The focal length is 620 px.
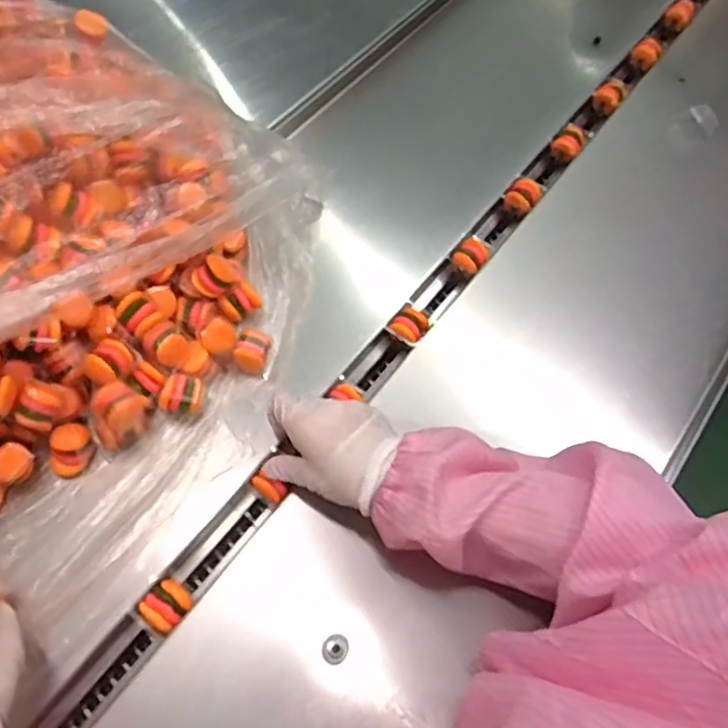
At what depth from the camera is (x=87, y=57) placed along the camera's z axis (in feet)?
1.650

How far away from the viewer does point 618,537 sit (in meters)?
0.392

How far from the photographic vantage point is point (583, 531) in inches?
15.58

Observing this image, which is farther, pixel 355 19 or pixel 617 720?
pixel 355 19

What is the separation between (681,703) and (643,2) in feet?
3.532

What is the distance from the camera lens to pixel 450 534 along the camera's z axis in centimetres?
39.3

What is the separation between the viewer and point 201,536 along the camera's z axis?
482 mm

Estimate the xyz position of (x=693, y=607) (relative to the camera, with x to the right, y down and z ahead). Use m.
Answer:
(0.145, 0.107, 0.287)

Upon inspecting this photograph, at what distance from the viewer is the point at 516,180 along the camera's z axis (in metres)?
0.665

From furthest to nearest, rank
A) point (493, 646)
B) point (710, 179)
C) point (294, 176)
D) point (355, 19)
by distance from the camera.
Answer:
point (355, 19)
point (710, 179)
point (294, 176)
point (493, 646)

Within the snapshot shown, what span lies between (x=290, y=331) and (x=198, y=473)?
14.8 centimetres

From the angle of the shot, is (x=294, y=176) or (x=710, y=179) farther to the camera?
(x=710, y=179)

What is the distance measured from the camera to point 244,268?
577 mm

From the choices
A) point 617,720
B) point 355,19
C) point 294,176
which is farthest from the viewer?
point 355,19

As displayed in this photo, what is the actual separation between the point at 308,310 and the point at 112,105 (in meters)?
1.212

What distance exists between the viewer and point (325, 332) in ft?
5.571

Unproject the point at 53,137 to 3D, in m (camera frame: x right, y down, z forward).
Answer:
(-0.235, -0.172, 0.447)

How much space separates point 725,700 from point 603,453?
0.605 ft

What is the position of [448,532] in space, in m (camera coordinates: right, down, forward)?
(0.051, 0.104, 0.394)

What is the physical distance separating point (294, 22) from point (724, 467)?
220.2cm

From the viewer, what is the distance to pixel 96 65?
0.506 meters

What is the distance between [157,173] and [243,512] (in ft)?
0.976
